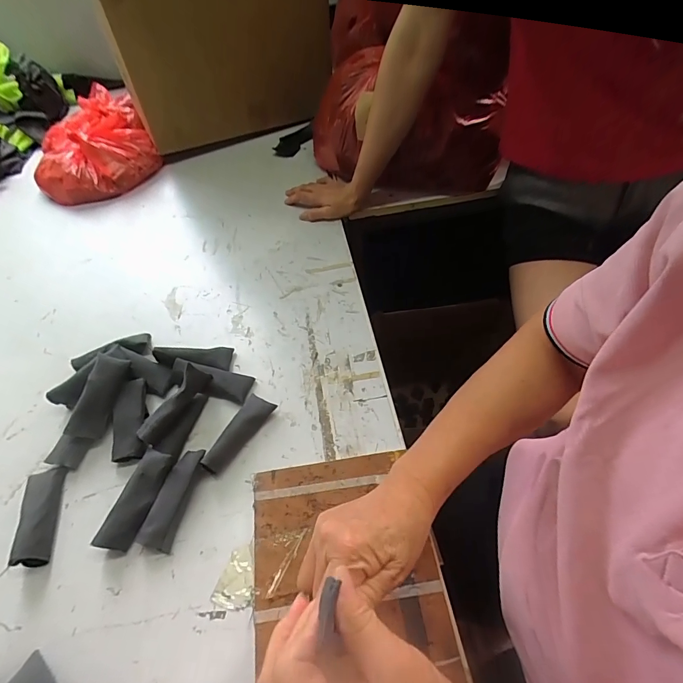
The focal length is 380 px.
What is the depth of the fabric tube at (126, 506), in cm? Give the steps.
Opposite edges: (165, 454), (108, 549)
Actual size ~ 12.2 cm
Size in the image = sqrt((165 - 108)**2 + (549 - 454)**2) = 111 px
Distance from the camera = focal length * actual size / size in the image = 380 * 12.2 / 111 = 41.8 cm
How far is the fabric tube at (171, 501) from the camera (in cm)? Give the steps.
Opposite edges: (190, 451), (151, 549)
Actual size ~ 11.8 cm
Size in the image = sqrt((190 - 151)**2 + (549 - 451)**2) = 105 px
Distance from the camera = focal length * actual size / size in the image = 380 * 11.8 / 105 = 42.7 cm
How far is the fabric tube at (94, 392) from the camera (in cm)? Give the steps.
Opposite edges: (115, 358), (81, 438)
Actual size ~ 11.1 cm
Size in the image = sqrt((115 - 81)**2 + (438 - 358)**2) = 87 px
Distance from the camera = focal length * actual size / size in the image = 380 * 11.1 / 87 = 48.5 cm
